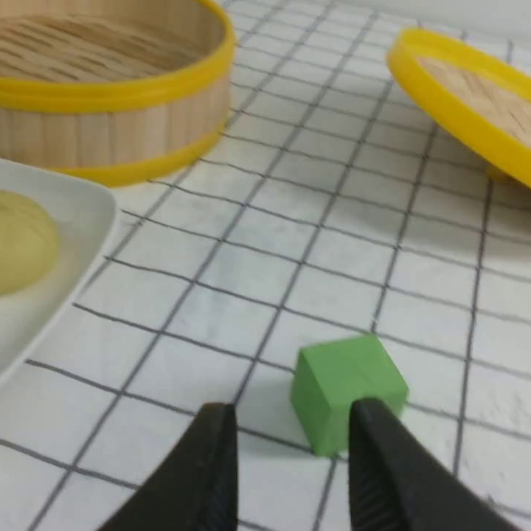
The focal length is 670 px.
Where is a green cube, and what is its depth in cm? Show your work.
Position in the image: (347, 371)
Endpoints: (296, 411), (396, 366)
Apparent span = sqrt((396 - 296)^2 + (411 - 366)^2) = 110 px
Real span: about 4.7 cm
Distance from the camera = focal length * real span / apparent span = 670 * 4.7 / 110 = 28.6 cm
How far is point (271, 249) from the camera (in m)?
0.38
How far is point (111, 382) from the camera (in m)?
0.29
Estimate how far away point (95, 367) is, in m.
0.30
